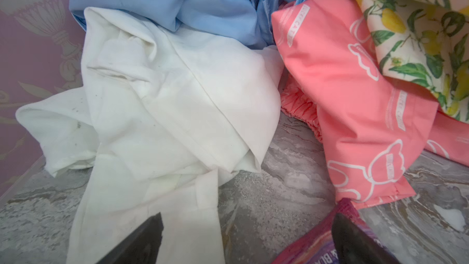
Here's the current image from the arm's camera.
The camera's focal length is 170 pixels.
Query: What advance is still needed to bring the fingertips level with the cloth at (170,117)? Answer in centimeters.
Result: About 7 centimetres, forward only.
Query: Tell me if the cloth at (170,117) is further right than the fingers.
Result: no
